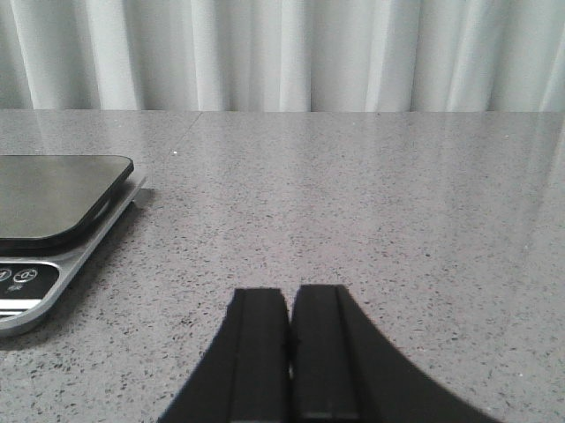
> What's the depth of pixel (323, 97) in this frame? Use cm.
Maybe 71.3 centimetres.
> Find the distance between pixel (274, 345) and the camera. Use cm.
Estimated at 8.2 centimetres.
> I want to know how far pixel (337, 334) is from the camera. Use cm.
Somewhere near 8.7 centimetres.
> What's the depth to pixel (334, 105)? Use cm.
Approximately 71.5 centimetres.
